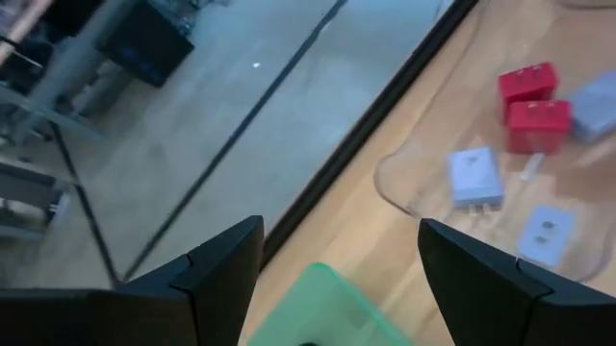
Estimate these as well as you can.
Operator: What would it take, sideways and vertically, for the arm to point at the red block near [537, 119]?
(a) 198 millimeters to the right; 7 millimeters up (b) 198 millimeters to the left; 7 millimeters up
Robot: (a)
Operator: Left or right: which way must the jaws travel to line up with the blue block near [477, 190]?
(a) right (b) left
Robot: (a)
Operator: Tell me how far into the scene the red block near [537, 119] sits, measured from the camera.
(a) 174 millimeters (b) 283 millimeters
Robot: (b)
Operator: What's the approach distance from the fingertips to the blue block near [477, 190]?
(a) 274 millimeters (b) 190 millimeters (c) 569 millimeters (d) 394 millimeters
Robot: (b)
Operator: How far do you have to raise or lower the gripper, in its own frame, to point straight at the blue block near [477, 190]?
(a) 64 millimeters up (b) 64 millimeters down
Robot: (b)
